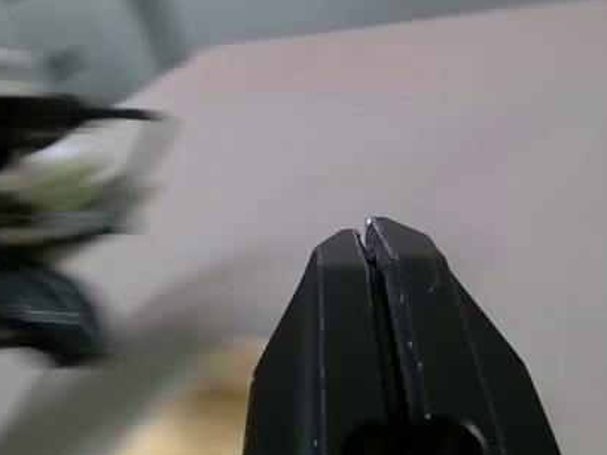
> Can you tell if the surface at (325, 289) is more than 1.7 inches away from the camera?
Yes
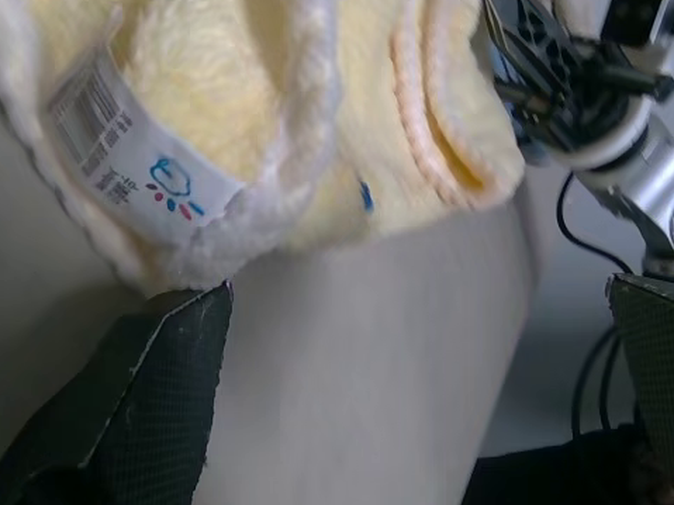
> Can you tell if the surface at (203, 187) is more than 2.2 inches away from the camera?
Yes
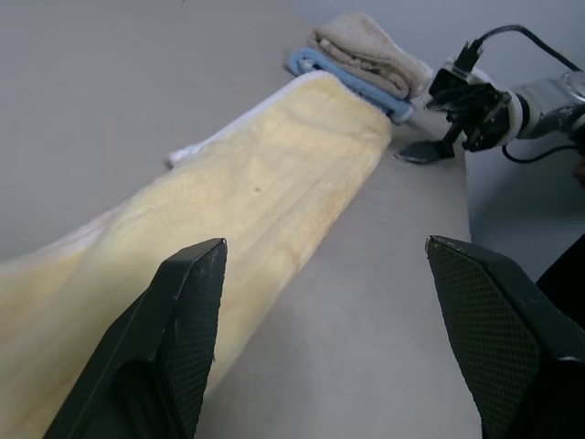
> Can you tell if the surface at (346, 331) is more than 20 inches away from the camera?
No
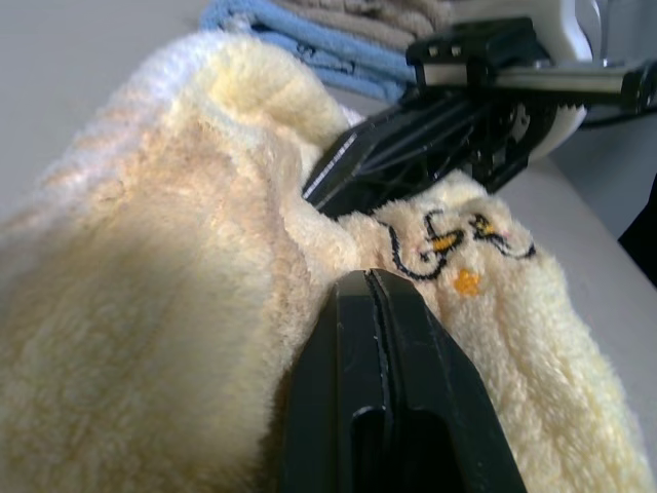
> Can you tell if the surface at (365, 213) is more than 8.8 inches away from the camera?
No
